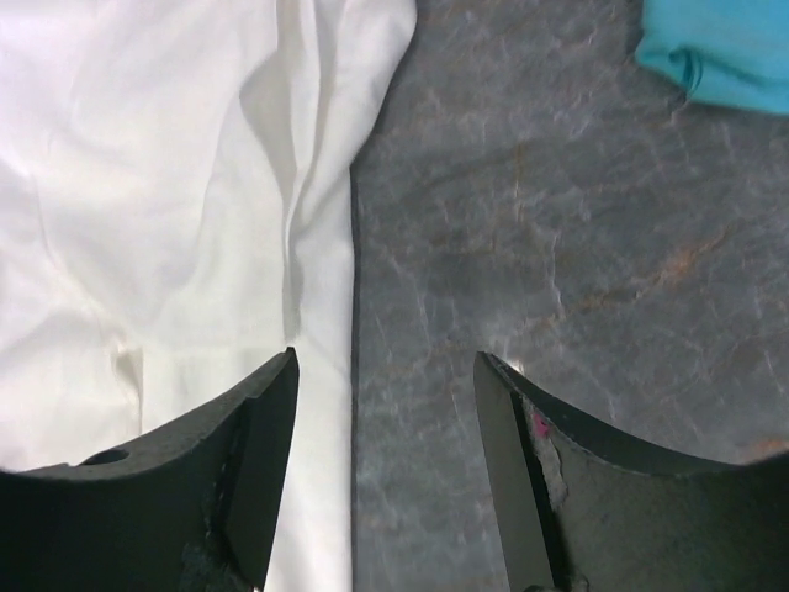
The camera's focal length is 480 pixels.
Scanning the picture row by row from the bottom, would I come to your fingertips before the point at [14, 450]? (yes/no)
No.
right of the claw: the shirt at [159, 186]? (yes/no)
No.
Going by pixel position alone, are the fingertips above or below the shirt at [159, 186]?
Below.
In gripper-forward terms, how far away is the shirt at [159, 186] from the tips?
5.3 inches.
